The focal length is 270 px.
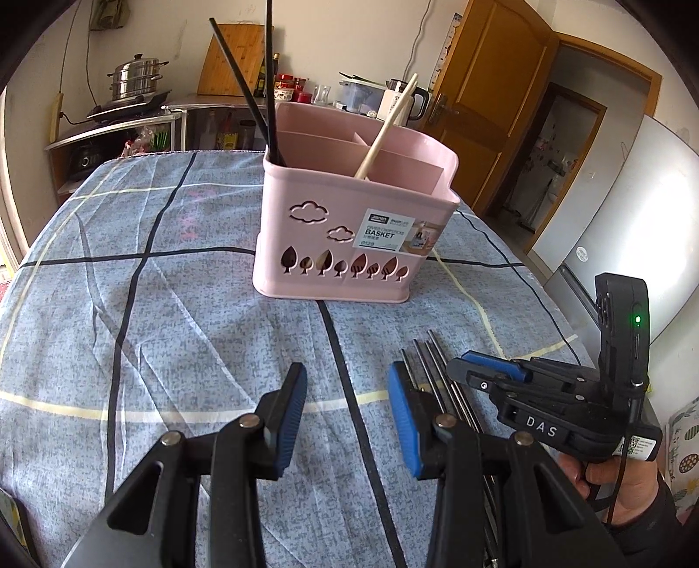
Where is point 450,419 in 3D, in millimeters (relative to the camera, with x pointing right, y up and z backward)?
(35, -40, -78)

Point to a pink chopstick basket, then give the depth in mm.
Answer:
[350, 219], 179 mm

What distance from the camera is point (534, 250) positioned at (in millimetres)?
2387

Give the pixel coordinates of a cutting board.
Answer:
(246,48)

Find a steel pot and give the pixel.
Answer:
[136, 81]

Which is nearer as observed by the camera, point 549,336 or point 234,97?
point 549,336

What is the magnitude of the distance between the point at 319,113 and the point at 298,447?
0.254 meters

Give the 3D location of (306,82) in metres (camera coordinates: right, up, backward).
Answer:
(-0.216, 1.184, -1.097)

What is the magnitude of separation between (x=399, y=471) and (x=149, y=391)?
0.168 m

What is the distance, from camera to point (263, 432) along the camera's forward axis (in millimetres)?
75

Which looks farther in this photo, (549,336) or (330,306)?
(549,336)

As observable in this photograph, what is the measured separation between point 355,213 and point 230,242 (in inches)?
5.44

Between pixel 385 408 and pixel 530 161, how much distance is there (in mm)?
3778

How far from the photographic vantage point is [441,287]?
0.934 feet

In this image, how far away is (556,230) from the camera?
207.1 centimetres

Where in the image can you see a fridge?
(621, 210)

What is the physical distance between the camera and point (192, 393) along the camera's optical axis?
0.465 feet

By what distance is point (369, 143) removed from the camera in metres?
0.219

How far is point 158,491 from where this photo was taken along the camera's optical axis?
0.042 m

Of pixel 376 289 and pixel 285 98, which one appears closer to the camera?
pixel 376 289

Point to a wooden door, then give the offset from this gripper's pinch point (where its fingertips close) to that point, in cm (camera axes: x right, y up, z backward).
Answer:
(489, 109), offset (84.4, 114.9, -97.6)

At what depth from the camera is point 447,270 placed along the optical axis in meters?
0.313
